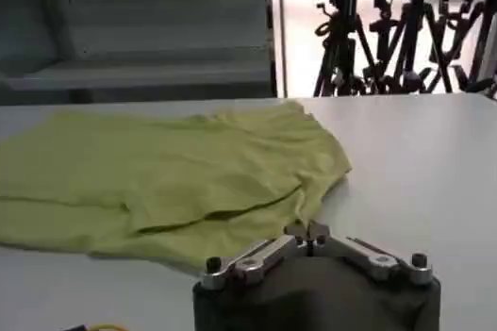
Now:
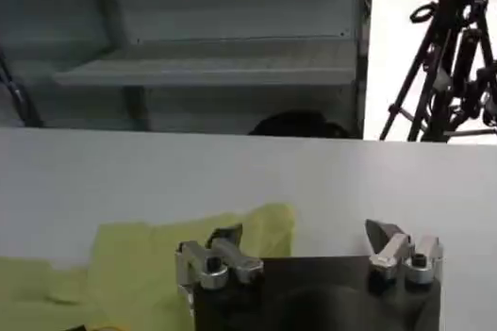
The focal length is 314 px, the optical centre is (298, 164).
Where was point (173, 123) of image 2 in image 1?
hidden
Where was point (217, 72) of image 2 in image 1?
[161, 75]
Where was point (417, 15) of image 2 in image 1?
[321, 29]
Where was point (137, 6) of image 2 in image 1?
[83, 22]
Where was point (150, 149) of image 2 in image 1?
[122, 111]
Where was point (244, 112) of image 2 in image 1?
hidden
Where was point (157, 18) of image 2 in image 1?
[103, 33]
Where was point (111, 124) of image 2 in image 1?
hidden
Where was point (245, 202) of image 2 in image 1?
[185, 126]
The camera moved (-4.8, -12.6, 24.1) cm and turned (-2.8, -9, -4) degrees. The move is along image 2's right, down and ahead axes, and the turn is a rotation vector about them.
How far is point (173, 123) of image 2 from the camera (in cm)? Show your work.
Match in image 1: hidden, so can't triangulate
Depth ~ 133.2 cm
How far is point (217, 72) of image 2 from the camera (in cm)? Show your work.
Match in image 1: (161, 75)
Lens distortion: small
Without the rotation = (161, 75) rotated by (2.8, 9, 4) degrees = (221, 56)
Parallax in y = 56 - 72 = -16 px
Pixels from centre = 56 - 164 = -108 px
Depth = (focal length * move down - pixels from centre * move ahead) / parallax = (314 * (-12.6) - (-108) * 24.1) / (-16) = (-3956.4 - (-2602.8)) / (-16) = -1353.6 / (-16) = 84.6 cm
